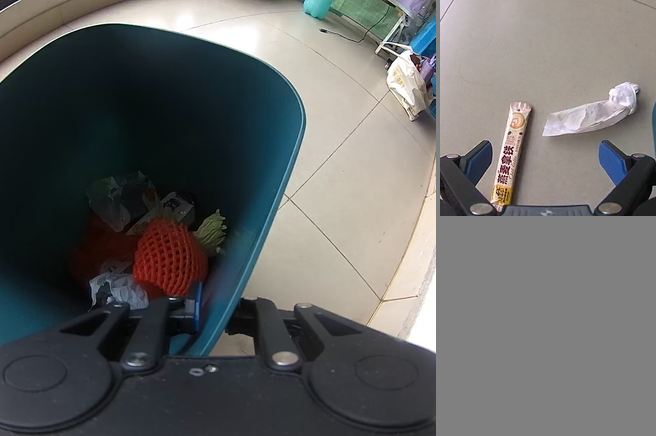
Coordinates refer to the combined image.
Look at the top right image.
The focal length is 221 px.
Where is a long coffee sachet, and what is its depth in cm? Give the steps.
Position in the image: (512, 154)
Endpoints: (499, 153), (519, 157)
Apparent span = √((519 − 499)² + (157 − 153)²) = 20 px
True span ≈ 2.5 cm
Depth = focal length × true span / apparent span = 221 × 2.5 / 20 = 27.6 cm
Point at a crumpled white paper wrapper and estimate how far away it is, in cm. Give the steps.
Position in the image: (592, 115)
Endpoints: (542, 135), (636, 96)
Apparent span = √((636 − 542)² + (135 − 96)²) = 102 px
True span ≈ 13.6 cm
Depth = focal length × true span / apparent span = 221 × 13.6 / 102 = 29.5 cm
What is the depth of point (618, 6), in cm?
37.2
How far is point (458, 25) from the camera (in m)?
0.336
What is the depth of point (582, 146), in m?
0.287
